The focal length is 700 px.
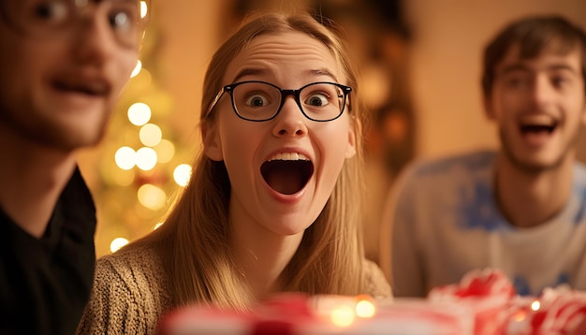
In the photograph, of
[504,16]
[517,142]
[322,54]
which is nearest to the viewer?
[322,54]

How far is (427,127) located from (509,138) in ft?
6.42

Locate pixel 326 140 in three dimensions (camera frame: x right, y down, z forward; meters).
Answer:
(0.05, -0.04, 0.96)

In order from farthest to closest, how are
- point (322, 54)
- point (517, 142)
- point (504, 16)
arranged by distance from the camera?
point (504, 16) > point (517, 142) > point (322, 54)

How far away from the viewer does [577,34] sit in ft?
5.32

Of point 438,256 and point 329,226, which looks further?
point 438,256

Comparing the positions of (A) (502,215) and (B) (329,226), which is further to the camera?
(A) (502,215)

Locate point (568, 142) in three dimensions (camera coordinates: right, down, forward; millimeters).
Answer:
(632, -57, 1603)

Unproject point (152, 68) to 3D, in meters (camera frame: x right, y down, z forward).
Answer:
(-0.57, -0.40, 2.85)

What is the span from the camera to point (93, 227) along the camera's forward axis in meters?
0.63

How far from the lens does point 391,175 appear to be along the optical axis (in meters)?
3.59

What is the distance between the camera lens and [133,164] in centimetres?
279

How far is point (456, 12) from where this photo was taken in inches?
138

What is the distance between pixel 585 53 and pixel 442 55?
77.3 inches

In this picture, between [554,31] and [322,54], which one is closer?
[322,54]

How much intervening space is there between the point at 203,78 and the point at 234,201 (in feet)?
0.72

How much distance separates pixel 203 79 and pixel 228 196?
0.19m

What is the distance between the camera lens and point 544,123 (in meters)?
1.55

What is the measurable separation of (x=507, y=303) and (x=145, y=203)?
2.19 meters

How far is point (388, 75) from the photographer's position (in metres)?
3.60

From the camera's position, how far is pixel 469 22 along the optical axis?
11.5ft

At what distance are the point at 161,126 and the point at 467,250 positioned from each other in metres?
1.53

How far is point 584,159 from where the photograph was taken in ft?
9.42
